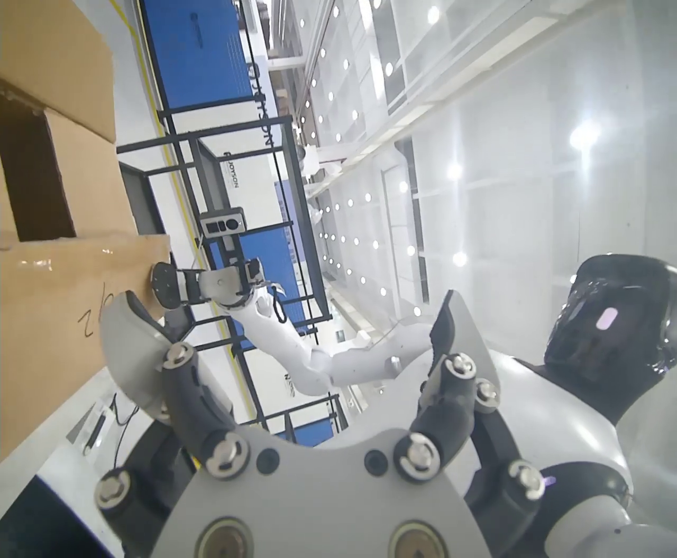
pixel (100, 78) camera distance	269 millimetres
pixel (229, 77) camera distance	2653 millimetres
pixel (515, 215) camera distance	3667 millimetres
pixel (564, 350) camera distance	390 millimetres
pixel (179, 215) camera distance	2736 millimetres
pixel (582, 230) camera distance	3066 millimetres
